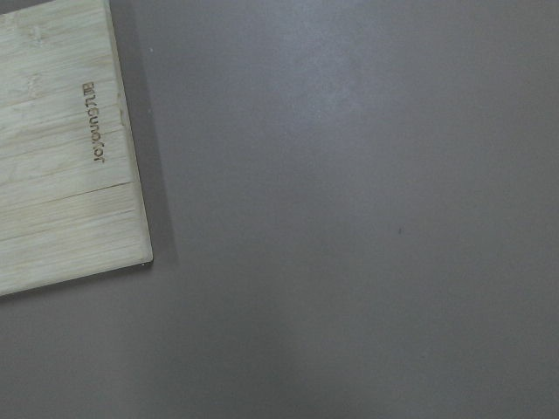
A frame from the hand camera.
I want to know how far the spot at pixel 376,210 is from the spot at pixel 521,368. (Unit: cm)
16.0 centimetres.
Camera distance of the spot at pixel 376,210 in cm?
32.6 centimetres.
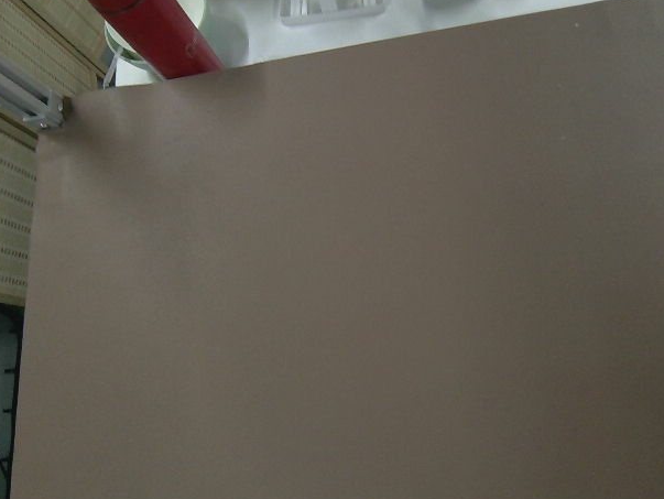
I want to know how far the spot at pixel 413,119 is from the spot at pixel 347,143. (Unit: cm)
6.3 centimetres.
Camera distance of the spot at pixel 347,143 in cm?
47.1 centimetres.
